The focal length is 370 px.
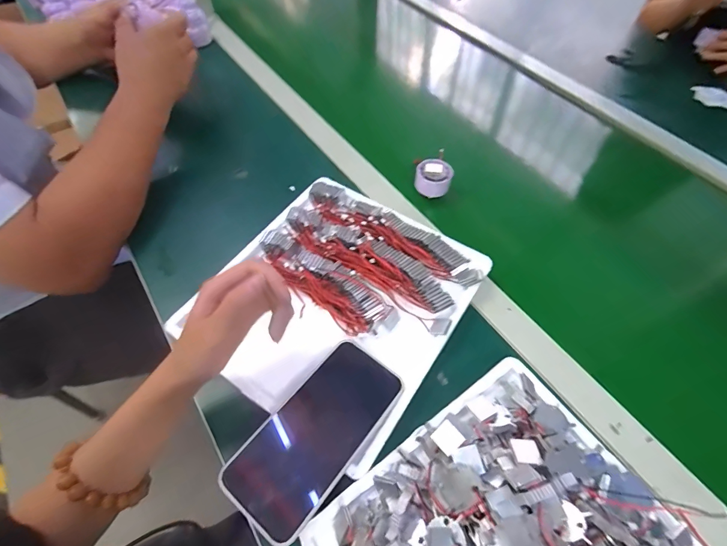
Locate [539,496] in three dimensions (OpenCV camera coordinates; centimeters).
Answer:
(11.8, 15.0, 25.0)

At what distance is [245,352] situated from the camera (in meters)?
0.386

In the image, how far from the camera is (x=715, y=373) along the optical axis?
0.506m

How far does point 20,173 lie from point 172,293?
320 mm

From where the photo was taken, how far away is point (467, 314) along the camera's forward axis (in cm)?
41.5

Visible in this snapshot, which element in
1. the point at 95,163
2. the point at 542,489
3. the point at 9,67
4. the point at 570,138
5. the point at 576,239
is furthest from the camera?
the point at 570,138

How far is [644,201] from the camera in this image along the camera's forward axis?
1026mm

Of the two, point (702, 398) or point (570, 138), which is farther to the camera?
point (570, 138)

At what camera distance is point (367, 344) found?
0.372m

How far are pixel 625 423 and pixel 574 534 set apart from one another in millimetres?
163

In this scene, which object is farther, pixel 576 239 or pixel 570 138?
pixel 570 138

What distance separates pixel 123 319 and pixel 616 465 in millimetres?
698

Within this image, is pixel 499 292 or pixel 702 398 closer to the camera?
pixel 499 292

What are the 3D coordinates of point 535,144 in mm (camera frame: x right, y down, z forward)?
(1056, -790, 2291)

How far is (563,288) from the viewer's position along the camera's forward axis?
1322mm

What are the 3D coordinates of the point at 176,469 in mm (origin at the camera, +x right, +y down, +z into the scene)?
(-310, 325, 620)

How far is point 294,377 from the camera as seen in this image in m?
0.368

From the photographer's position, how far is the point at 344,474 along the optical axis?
31.6cm

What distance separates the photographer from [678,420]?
20.08 inches

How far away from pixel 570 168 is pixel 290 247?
228.5cm

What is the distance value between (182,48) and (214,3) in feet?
5.491

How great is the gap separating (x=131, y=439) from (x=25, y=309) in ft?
1.535

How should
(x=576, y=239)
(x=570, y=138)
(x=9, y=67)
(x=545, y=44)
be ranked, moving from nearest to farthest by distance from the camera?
(x=9, y=67)
(x=545, y=44)
(x=576, y=239)
(x=570, y=138)
